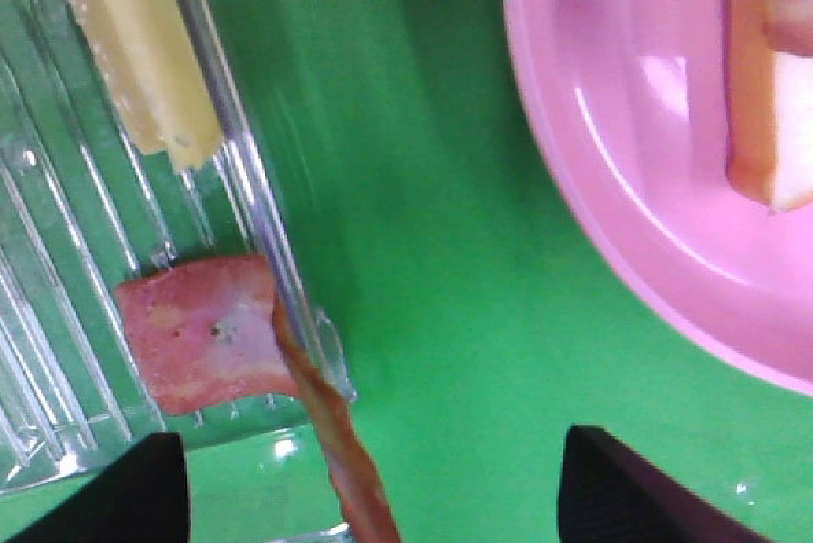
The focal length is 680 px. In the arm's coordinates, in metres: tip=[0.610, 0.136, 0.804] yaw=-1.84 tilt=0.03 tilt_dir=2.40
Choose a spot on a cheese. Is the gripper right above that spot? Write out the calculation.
Cheese: at (136, 37)
Spot straight below the gripper: (370, 478)
Gap right in the picture ≈ -0.035 m
Gap up in the picture ≈ 0.072 m
Picture right, in the arm's axes = (cos(yaw), sin(yaw)) = (cos(-1.84), sin(-1.84)) = (-0.266, -0.964)
Picture up, in the arm's axes = (-sin(yaw), cos(yaw)) = (0.964, -0.266)
Move = gap right * picture right + gap up * picture up = -0.035 * (-0.266, -0.964) + 0.072 * (0.964, -0.266) = (0.079, 0.015) m
Target = tip + move = (0.610, 0.136) + (0.079, 0.015) = (0.689, 0.151) m
Distance to move = sqrt(0.079^2 + 0.015^2) = 0.080 m
Lined up (within 0.02 m)? 0.080 >= 0.02, so no
